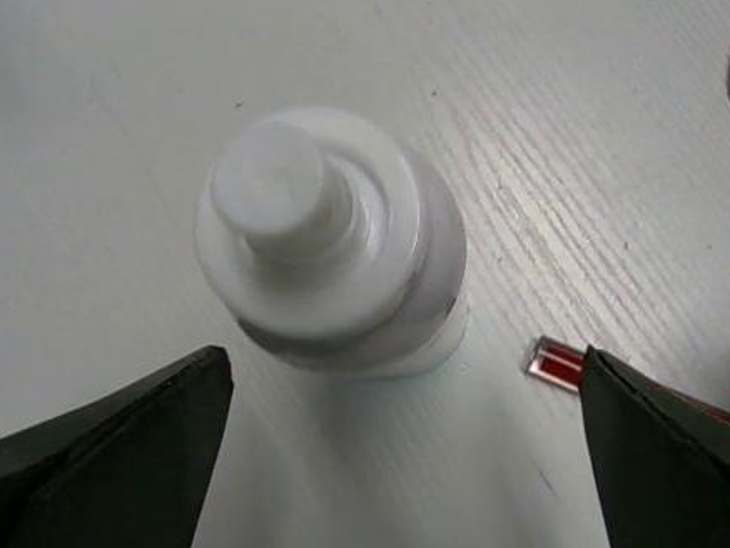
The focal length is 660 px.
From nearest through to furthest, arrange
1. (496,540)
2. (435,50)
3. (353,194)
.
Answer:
(353,194), (496,540), (435,50)

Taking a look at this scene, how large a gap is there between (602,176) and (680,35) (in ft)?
0.197

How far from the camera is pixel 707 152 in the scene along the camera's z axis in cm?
21.9

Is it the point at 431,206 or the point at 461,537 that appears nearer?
the point at 431,206

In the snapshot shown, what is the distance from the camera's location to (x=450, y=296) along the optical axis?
0.110 metres

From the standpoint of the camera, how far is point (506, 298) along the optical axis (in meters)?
0.222

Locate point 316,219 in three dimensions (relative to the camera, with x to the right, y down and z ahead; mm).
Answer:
(-5, -6, 76)

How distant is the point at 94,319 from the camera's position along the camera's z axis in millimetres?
244

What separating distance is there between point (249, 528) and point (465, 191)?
0.137 m

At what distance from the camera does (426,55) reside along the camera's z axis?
24.0 centimetres

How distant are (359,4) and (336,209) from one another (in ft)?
0.629

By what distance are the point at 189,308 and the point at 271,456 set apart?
6.0 centimetres

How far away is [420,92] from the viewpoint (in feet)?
0.782

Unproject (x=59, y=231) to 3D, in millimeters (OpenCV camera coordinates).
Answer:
(-111, -15, 252)

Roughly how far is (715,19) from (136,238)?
0.735ft

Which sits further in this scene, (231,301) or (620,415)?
(620,415)

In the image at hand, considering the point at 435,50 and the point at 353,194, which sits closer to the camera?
the point at 353,194

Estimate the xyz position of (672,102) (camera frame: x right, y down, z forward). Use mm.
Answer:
(109, -61, 223)

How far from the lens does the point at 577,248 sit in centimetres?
22.1

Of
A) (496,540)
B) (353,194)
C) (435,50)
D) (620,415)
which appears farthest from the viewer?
(435,50)

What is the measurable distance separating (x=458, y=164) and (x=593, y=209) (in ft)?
0.164

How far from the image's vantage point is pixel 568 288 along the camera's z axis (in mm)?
219

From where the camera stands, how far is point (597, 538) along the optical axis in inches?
8.07
